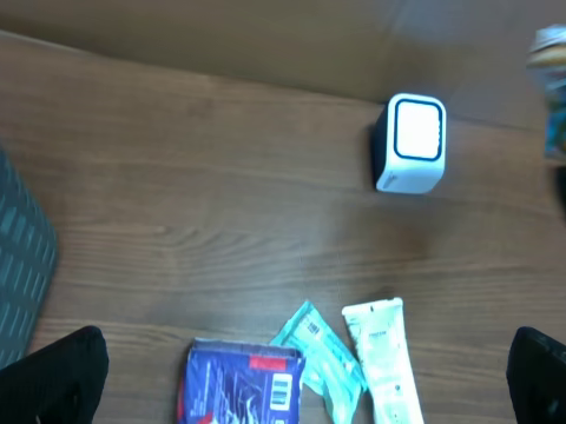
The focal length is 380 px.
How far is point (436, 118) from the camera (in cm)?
54.0
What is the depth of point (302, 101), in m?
0.608
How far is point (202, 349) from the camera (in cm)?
39.1
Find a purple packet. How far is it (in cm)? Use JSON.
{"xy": [243, 384], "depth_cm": 37.9}
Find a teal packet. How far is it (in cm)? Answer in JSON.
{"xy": [331, 376], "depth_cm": 43.4}
